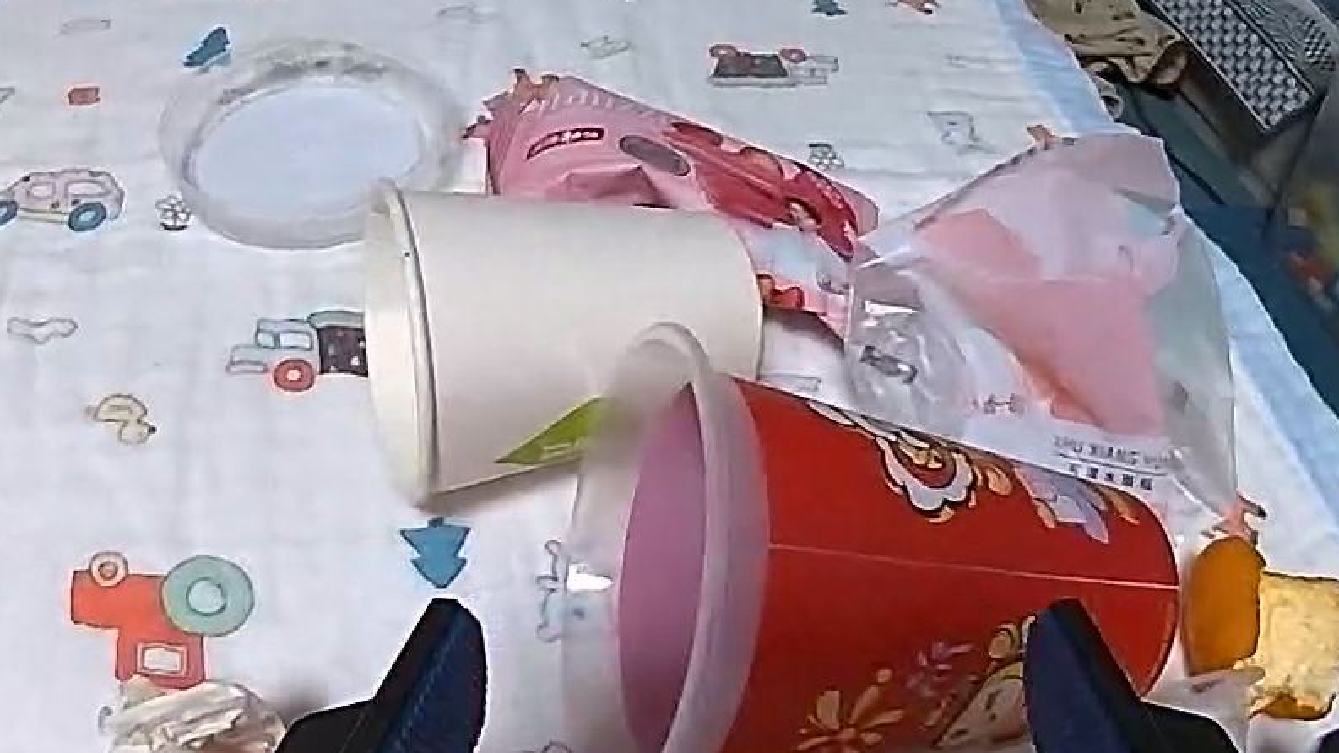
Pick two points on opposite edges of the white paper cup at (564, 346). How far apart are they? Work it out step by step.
Actual size ≈ 5.8 cm
Edges: (557, 202), (571, 461)
Size in pixels = √((571 - 557)² + (461 - 202)²) = 259 px
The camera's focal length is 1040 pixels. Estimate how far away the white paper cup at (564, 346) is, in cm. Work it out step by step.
Depth = focal length × actual size / size in pixels = 1040 × 5.8 / 259 = 23.3 cm
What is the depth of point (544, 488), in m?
0.249
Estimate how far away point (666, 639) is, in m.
0.188
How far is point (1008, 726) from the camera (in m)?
0.191
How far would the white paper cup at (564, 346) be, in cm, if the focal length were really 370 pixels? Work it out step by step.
Depth = focal length × actual size / size in pixels = 370 × 5.8 / 259 = 8.3 cm
